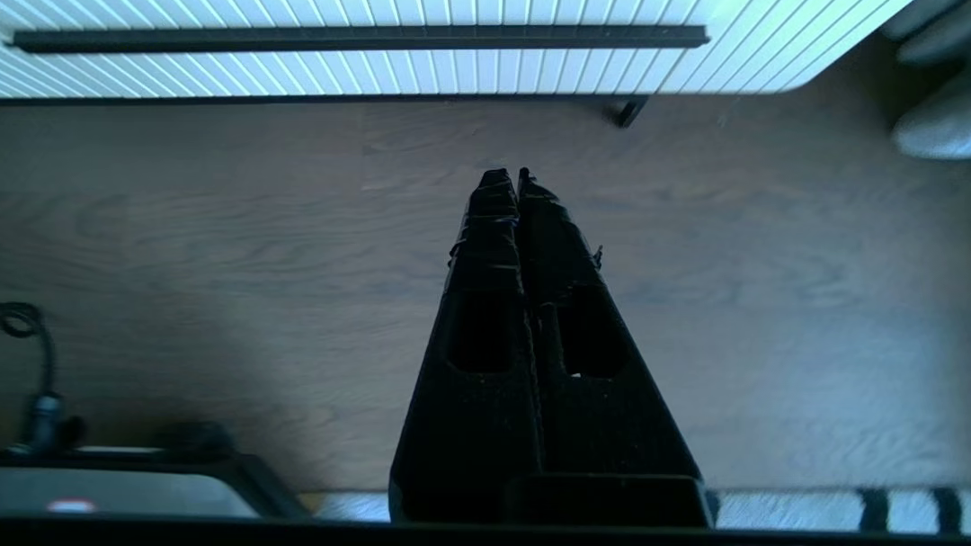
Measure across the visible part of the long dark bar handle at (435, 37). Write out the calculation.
Actual size ~ 59.2 cm
Edge pixels: (9, 42), (707, 35)
Apparent size = sqrt((707 - 9)**2 + (42 - 35)**2) = 698 px
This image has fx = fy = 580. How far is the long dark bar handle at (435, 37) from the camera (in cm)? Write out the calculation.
Depth = focal length * actual size / apparent size = 580 * 59.2 / 698 = 49.2 cm
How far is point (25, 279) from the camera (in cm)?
74.1
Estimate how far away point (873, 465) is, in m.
0.649
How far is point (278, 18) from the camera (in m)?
0.477
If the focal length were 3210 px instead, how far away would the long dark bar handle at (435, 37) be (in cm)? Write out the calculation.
Depth = focal length * actual size / apparent size = 3210 * 59.2 / 698 = 272.3 cm
